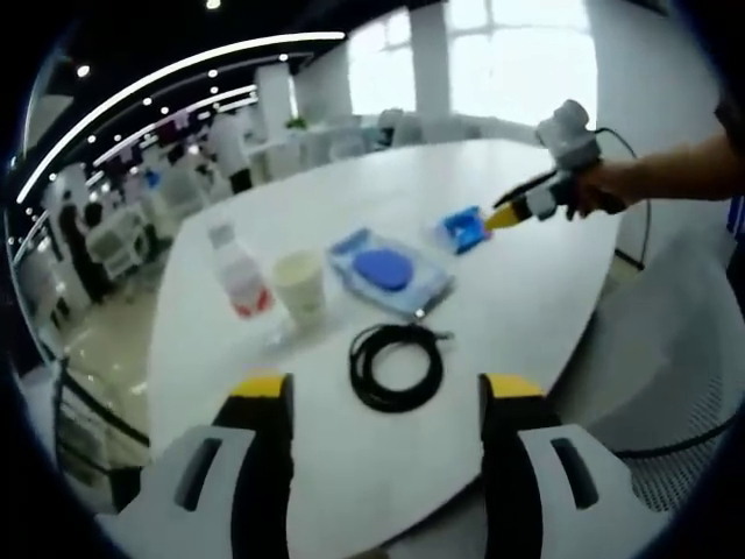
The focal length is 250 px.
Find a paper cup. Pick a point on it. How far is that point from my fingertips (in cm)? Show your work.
Where the fingertips would meet: at (378, 369), depth ≈ 12.4 cm
Paper cup: at (298, 273), depth ≈ 28.9 cm
Forward = object depth - fingertip depth = 28.9 - 12.4 = 16.5 cm
Right of the fingertips ≈ -10.0 cm
Down from the fingertips ≈ -5.1 cm
Straight-line distance = sqrt(forward^2 + right^2 + down^2) = sqrt(16.5^2 + (-10.0)^2 + (-5.1)^2) = 20.0 cm
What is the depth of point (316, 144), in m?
1.506
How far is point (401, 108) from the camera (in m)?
2.603
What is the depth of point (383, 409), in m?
0.224
